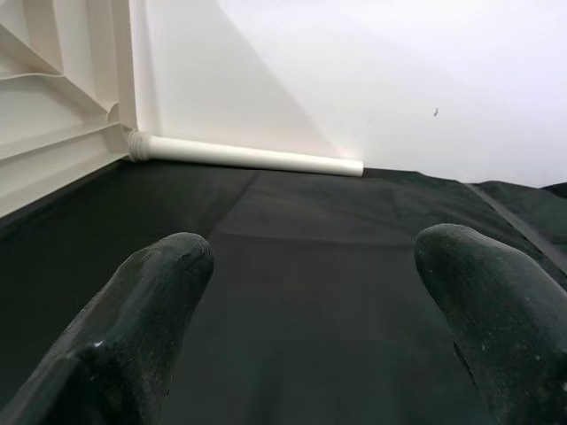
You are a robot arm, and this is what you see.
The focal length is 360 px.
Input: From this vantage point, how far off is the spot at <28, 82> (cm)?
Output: It's about 37.0 cm away.
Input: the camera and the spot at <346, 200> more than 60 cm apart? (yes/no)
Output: no
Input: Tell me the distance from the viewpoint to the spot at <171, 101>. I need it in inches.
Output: The depth is 24.2 in.
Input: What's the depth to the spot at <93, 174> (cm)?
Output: Close to 52.3 cm.
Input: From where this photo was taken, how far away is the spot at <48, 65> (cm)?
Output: The spot at <48, 65> sits about 39.3 cm away.
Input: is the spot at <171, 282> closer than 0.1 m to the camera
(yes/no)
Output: yes
